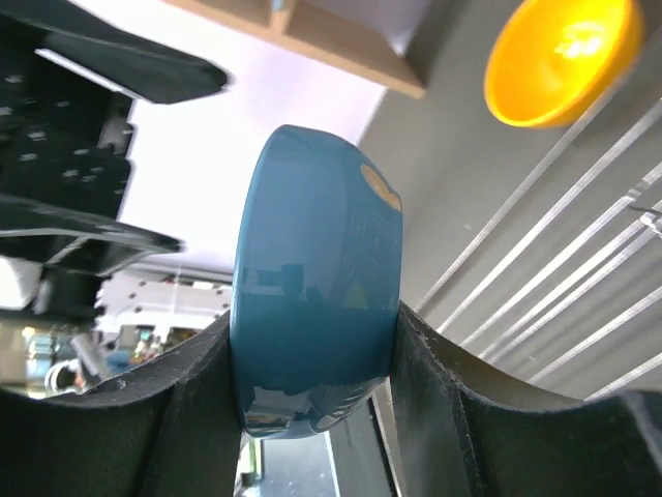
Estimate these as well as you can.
What's the depth of the surface at <149, 299> in this frame?
=> 52.7cm
What's the camera's distance to the surface at <566, 210>?
=> 32.6cm
What's the camera depth reading for the surface at <565, 366>?
=> 30.4cm
Between the surface at <231, 393> and the surface at <260, 44>, which is further from where the shot was taken?
=> The surface at <260, 44>
is the surface at <192, 345> nearer to camera compared to the surface at <585, 265>
Yes or no?
=> Yes
Distance of the surface at <260, 44> relative to the surface at <566, 210>?
=> 52.8cm
